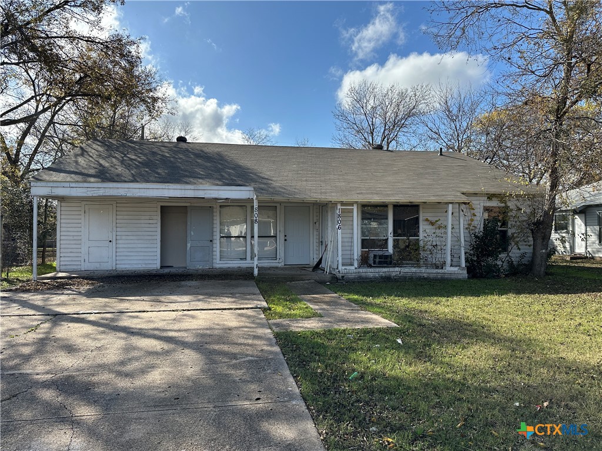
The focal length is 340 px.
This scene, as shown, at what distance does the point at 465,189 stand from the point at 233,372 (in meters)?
10.7

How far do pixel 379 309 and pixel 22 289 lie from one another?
887 cm

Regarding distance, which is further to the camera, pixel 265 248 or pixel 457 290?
pixel 265 248

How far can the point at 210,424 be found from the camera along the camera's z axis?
2900mm

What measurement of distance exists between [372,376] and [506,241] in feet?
35.2

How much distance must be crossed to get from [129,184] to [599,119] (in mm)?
12004

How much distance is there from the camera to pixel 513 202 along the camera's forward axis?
39.9 feet

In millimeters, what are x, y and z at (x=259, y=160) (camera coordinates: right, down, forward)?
(-1602, -2511, 13258)

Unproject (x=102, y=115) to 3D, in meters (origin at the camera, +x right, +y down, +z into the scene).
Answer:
(-8.84, -4.91, 15.29)

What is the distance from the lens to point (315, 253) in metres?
12.5

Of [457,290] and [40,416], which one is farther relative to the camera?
[457,290]

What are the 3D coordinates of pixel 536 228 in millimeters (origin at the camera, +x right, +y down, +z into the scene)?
(7658, 105, 11156)

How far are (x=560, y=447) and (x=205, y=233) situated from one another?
10.8 m

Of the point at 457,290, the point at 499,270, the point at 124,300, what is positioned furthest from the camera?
the point at 499,270

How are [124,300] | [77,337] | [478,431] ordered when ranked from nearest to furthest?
[478,431], [77,337], [124,300]

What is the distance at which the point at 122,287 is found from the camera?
30.0ft

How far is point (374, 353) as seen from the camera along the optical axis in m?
4.49

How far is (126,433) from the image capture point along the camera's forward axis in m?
2.77

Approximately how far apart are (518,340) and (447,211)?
700 centimetres

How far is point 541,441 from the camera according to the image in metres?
2.75

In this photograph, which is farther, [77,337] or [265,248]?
[265,248]

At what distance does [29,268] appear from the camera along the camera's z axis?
1328 cm

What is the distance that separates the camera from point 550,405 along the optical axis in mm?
3277
